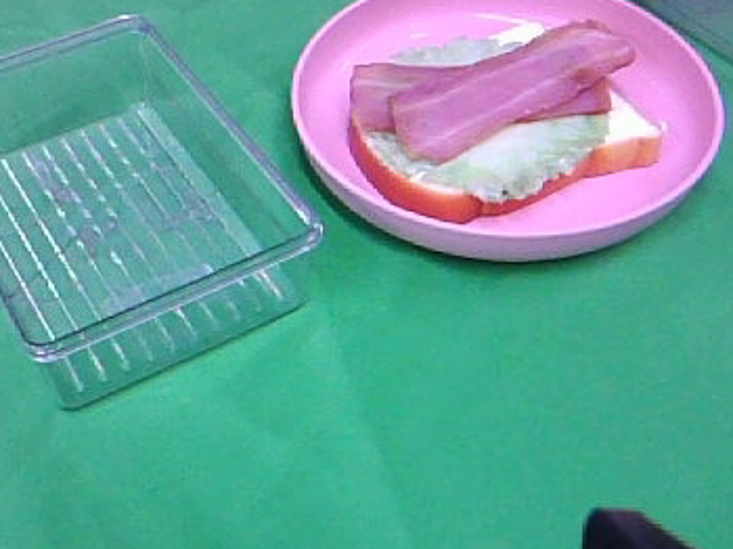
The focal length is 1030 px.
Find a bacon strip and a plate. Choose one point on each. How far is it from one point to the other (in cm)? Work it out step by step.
Bacon strip: pixel (447, 112), depth ~ 50.5 cm
Plate: pixel (595, 214), depth ~ 49.5 cm
Offset in the image plane ~ 8.6 cm
Depth offset = 50.5 - 49.5 = 1.0 cm
Total distance = sqrt(offset in the image plane**2 + depth offset**2) = sqrt(8.6**2 + 1.0**2) = 8.7 cm
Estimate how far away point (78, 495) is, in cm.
41.0
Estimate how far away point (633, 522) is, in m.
0.113
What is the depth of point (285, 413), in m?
0.433
